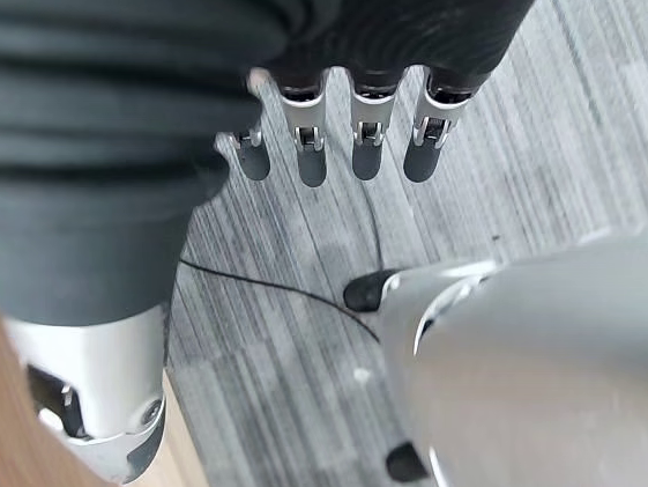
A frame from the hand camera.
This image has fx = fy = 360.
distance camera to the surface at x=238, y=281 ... 66.4 centimetres
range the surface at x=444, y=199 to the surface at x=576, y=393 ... 55.7 centimetres
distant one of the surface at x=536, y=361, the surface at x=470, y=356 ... the surface at x=470, y=356
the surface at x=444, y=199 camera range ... 64.0 centimetres
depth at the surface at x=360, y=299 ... 61.7 centimetres
